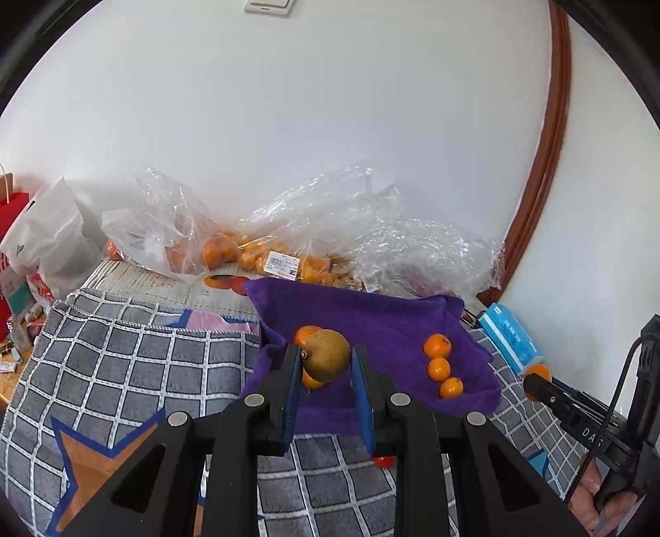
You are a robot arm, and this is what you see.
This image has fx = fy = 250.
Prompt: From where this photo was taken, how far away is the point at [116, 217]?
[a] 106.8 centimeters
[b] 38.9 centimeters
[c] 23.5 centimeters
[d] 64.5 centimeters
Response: c

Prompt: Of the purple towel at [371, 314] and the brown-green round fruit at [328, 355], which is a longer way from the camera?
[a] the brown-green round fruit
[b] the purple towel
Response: b

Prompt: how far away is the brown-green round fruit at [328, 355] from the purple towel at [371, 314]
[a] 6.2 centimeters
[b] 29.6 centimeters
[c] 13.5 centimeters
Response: b

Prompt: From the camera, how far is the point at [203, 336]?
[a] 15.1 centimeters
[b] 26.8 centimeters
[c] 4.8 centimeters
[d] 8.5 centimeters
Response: b

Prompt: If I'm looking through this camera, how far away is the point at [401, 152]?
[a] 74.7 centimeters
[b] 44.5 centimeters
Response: b

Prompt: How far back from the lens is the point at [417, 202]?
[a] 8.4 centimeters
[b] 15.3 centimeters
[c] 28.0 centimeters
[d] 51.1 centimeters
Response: d

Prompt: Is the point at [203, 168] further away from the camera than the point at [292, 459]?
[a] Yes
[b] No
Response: a

